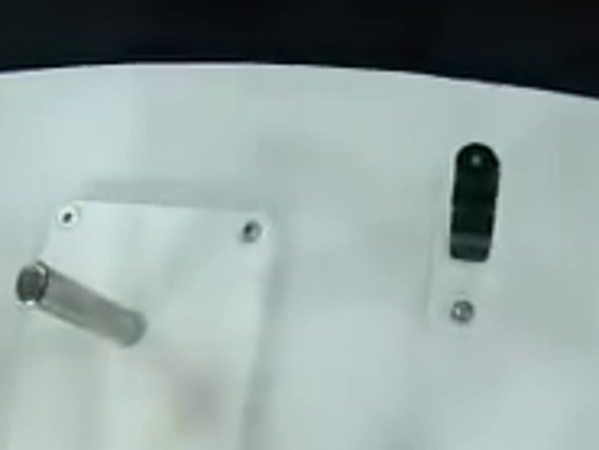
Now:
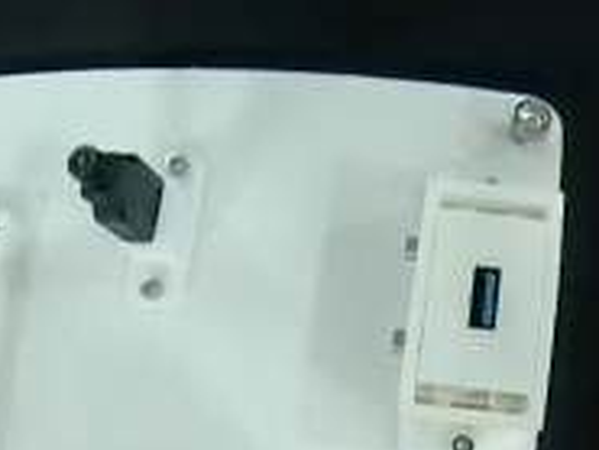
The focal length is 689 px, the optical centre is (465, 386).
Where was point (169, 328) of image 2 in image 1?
[478, 354]
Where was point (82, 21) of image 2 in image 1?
[315, 17]
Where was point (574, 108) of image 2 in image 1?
out of view
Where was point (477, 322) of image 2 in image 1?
out of view
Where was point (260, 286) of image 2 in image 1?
[577, 316]
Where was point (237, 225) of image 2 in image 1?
[547, 251]
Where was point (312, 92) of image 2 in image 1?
out of view
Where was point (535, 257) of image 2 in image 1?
out of view
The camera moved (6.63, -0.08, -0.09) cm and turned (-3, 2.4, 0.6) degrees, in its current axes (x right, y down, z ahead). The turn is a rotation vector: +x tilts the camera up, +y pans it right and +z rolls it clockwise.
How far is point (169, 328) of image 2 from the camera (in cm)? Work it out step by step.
In image 1: (478, 354)
Lens distortion: too large to triangulate
Depth ~ 15.2 cm
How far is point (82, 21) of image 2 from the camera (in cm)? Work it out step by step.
In image 1: (315, 17)
Lens distortion: too large to triangulate
Depth ~ 16.4 cm
